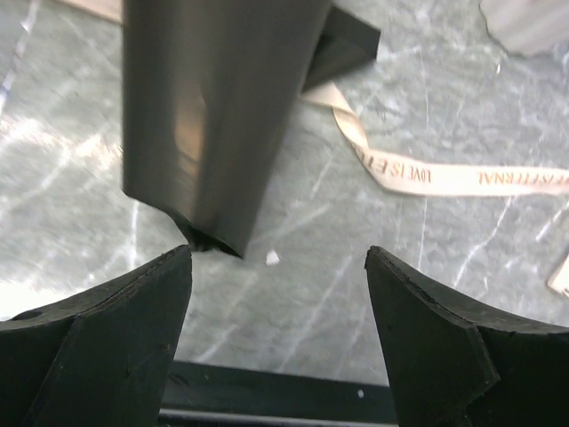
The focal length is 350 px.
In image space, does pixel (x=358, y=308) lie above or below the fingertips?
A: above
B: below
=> B
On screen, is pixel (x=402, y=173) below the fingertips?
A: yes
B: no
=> B
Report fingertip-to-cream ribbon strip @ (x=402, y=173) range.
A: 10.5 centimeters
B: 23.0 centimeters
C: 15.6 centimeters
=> C
